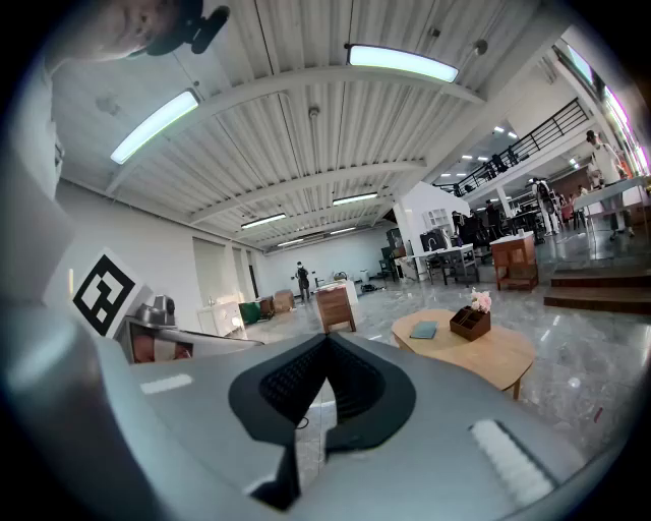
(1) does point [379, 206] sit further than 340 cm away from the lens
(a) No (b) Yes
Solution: (b) Yes
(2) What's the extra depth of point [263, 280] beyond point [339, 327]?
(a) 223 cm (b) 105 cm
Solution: (a) 223 cm
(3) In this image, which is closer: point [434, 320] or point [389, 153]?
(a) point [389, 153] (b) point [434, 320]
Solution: (b) point [434, 320]
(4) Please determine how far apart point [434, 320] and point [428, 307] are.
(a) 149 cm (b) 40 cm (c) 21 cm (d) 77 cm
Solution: (a) 149 cm
